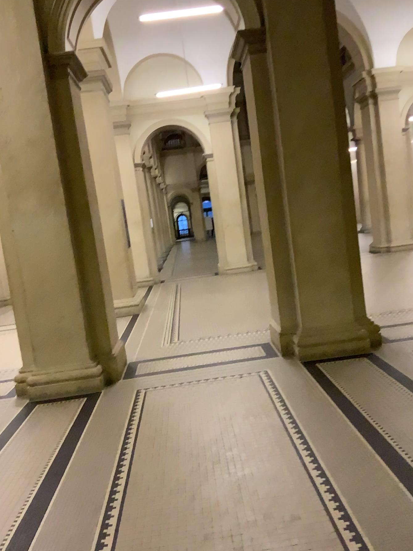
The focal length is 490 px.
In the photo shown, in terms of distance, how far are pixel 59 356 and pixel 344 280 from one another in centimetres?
288

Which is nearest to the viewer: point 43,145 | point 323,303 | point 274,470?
point 274,470

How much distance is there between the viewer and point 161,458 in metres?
3.18

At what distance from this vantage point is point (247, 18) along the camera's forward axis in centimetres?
465

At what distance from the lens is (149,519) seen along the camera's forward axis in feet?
8.39

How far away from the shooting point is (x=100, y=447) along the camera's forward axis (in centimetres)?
347

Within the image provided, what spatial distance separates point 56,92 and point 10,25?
2.22ft

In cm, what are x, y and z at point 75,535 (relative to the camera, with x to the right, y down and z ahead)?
(-66, 131, 250)

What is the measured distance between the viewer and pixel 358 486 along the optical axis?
255cm

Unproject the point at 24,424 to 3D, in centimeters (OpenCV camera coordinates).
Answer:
(-151, 123, 411)

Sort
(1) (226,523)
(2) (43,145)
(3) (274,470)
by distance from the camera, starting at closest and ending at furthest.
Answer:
(1) (226,523), (3) (274,470), (2) (43,145)

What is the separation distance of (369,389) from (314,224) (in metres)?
1.68

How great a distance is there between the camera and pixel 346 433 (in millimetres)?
3182

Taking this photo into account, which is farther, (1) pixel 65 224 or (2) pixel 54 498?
(1) pixel 65 224

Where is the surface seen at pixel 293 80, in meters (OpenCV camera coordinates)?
(0.83, -1.85, 4.66)

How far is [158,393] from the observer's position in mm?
4442

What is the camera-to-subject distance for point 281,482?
273cm

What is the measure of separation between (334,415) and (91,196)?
3091 millimetres

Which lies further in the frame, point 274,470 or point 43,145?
point 43,145

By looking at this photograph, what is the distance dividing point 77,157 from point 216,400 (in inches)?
105

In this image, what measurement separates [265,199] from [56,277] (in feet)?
7.09

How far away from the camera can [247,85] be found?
192 inches
